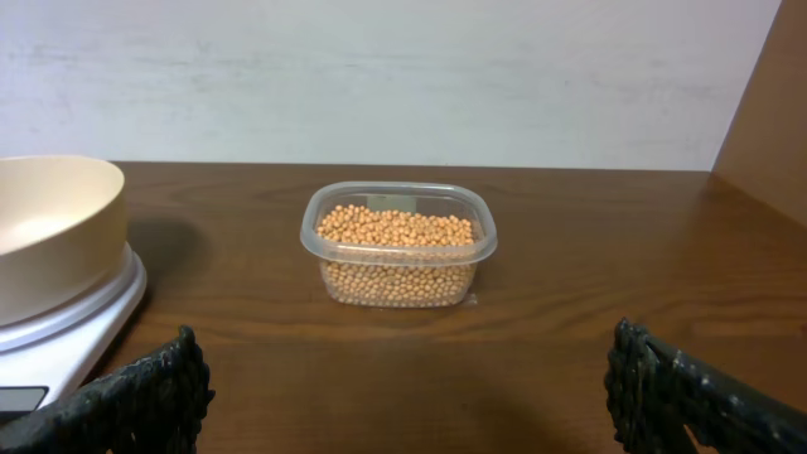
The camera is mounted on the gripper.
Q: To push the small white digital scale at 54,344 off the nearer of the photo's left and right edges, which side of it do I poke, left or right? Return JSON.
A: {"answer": "right"}
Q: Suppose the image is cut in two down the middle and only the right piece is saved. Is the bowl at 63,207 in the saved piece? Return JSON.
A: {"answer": "no"}
